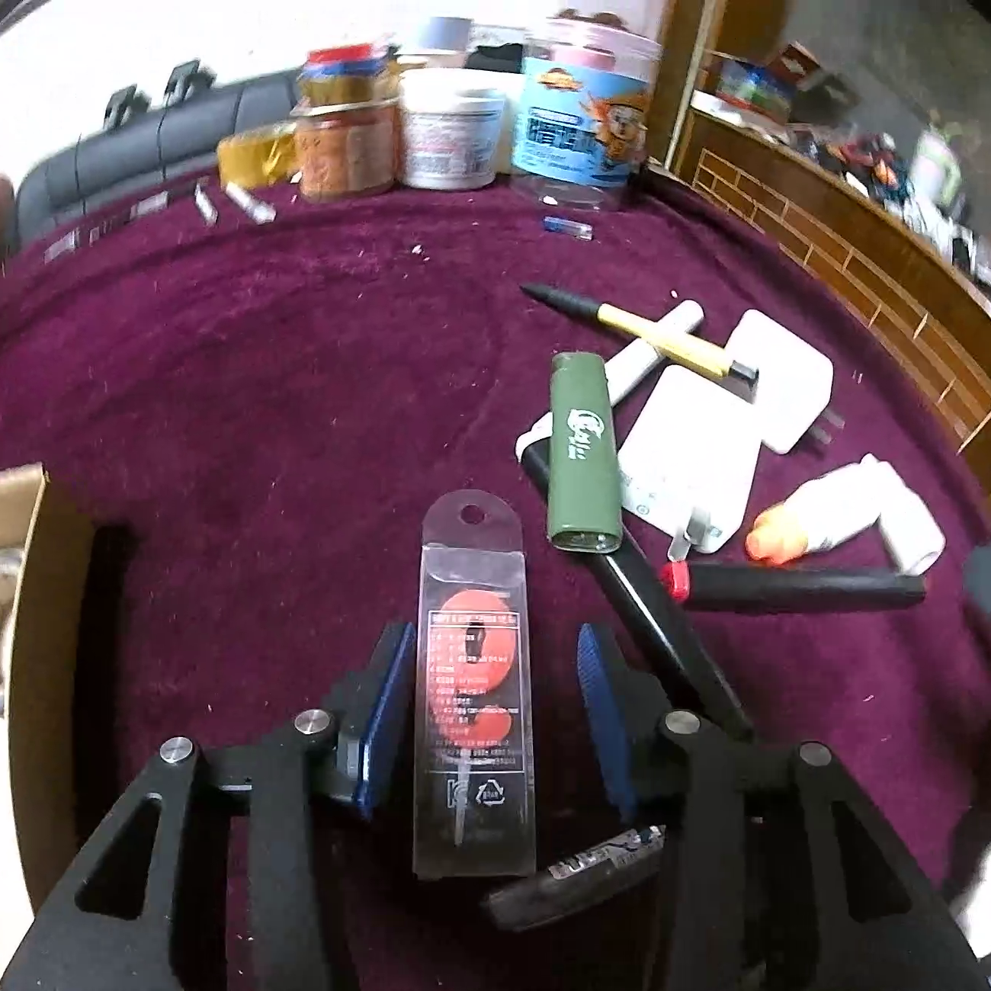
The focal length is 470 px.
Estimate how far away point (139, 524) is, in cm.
13.2
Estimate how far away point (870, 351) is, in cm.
23.1
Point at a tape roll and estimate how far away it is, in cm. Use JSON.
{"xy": [260, 156], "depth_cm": 29.4}
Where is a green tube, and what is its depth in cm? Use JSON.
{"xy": [586, 490], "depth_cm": 12.8}
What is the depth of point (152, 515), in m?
0.134
